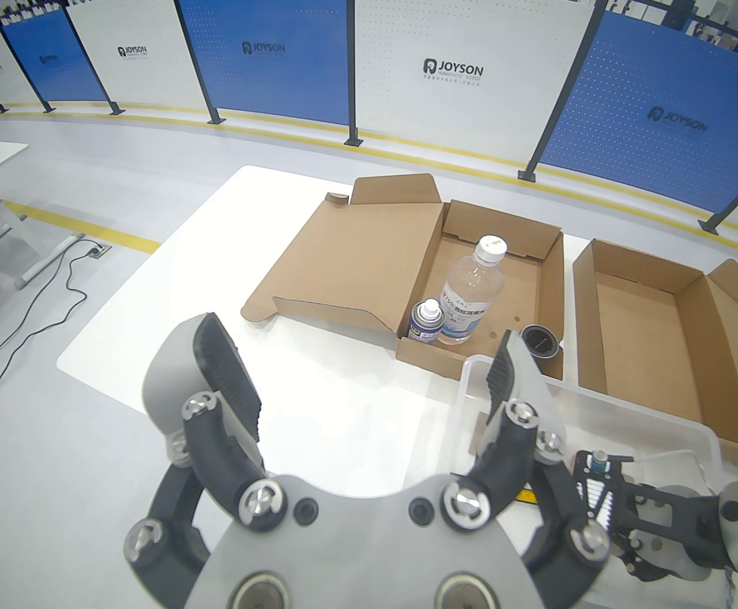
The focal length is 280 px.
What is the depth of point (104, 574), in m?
0.79
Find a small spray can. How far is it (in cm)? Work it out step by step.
Pixel: (426, 322)
Endpoints: (410, 314), (441, 325)
Apparent size = √((441 − 410)² + (325 − 314)²) = 33 px
Real size ≈ 4.1 cm
Depth = focal length × real size / apparent size = 280 × 4.1 / 33 = 34.8 cm
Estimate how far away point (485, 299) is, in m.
0.33
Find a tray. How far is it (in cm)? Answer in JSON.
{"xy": [615, 424], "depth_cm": 32.5}
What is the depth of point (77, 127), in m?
2.69
